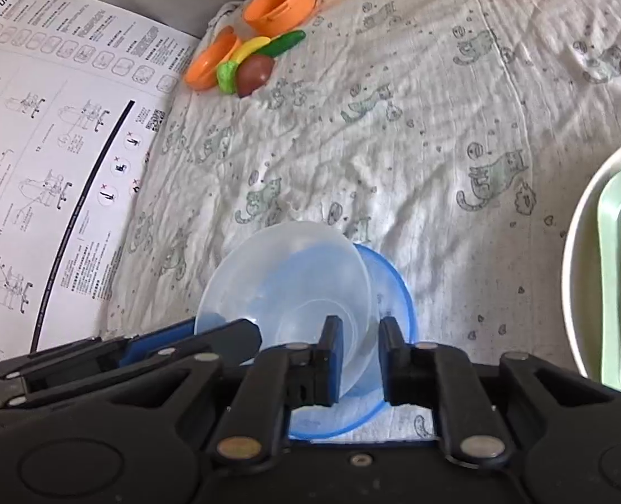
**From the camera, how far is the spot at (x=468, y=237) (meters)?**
0.225 m.

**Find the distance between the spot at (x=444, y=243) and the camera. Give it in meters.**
0.232 m.

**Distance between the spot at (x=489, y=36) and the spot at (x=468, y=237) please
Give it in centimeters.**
18.1 cm.

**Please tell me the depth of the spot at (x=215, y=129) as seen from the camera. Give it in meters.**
0.441 m.

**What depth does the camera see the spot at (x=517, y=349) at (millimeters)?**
186 mm.

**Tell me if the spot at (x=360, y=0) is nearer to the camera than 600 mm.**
Yes.

